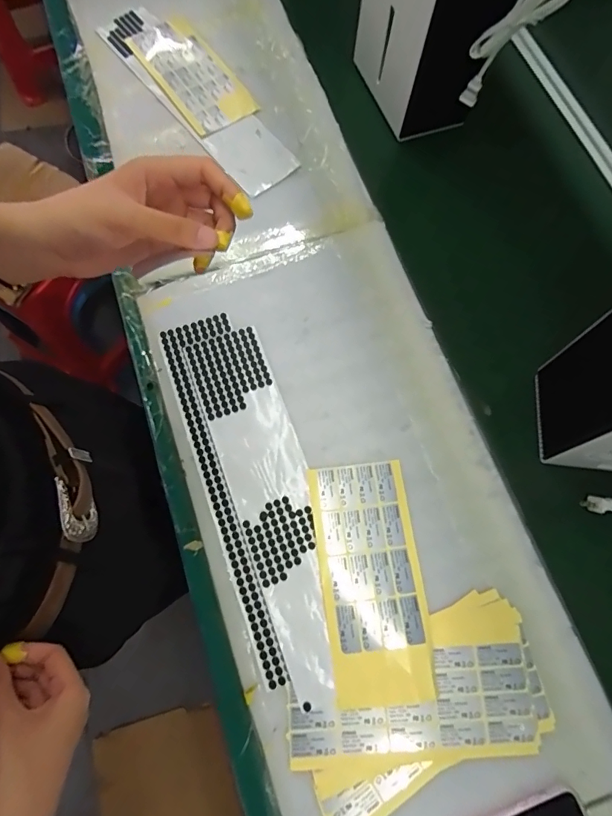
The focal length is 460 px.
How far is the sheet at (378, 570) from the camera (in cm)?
56.4
